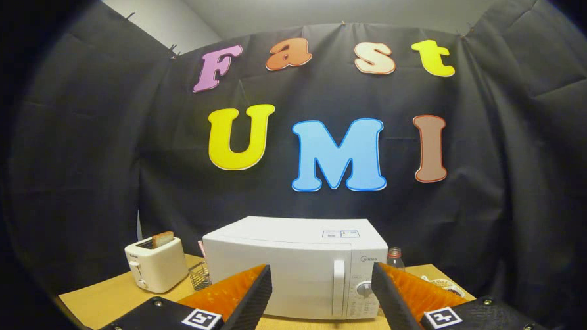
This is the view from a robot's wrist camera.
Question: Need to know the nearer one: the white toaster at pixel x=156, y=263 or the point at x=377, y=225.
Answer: The white toaster at pixel x=156, y=263

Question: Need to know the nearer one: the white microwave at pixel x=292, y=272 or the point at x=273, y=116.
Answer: The white microwave at pixel x=292, y=272

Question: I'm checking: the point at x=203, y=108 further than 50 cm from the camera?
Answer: Yes

